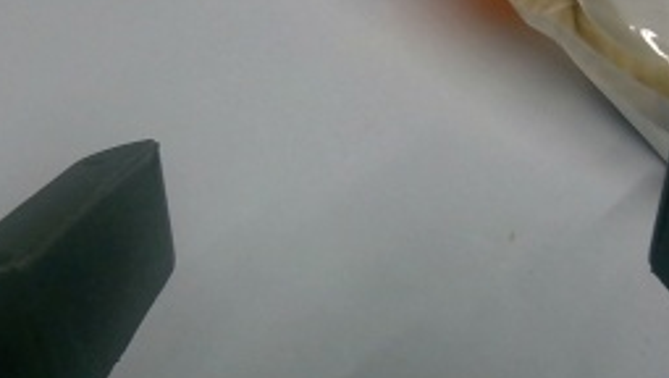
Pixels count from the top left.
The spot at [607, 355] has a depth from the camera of 128 millimetres.
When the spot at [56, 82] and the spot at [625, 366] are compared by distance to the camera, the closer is the spot at [625, 366].
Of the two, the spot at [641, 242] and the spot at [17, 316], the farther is the spot at [641, 242].
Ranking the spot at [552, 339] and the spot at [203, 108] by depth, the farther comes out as the spot at [203, 108].
